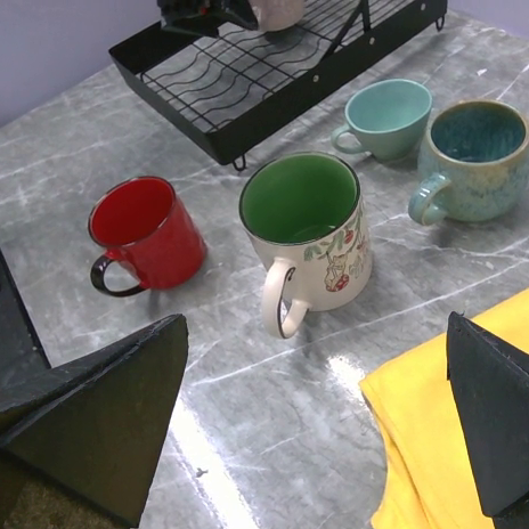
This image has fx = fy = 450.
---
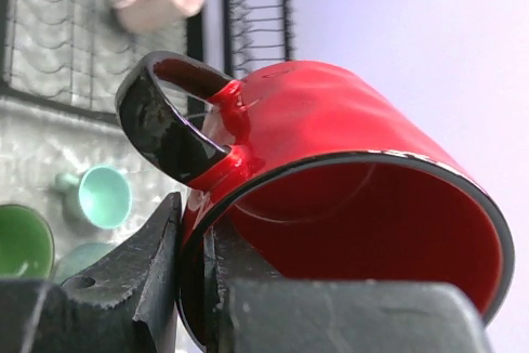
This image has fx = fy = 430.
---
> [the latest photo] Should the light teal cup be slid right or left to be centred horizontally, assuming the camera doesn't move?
right
